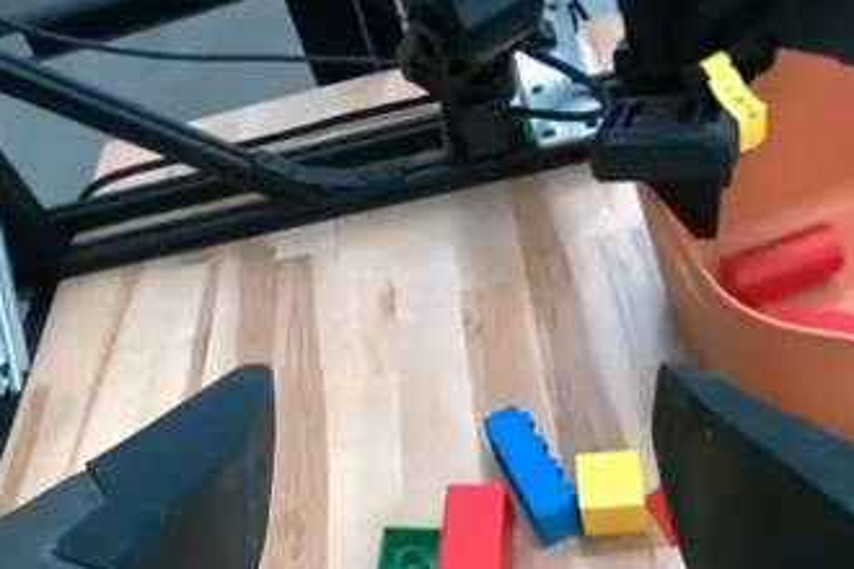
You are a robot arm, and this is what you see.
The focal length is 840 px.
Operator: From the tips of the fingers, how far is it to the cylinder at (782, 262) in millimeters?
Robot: 423 millimetres.
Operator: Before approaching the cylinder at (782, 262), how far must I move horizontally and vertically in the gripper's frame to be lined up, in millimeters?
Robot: Right 216 millimetres / down 111 millimetres.
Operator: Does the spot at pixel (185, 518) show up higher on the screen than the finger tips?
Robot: No.
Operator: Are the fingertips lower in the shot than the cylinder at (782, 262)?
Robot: Yes.
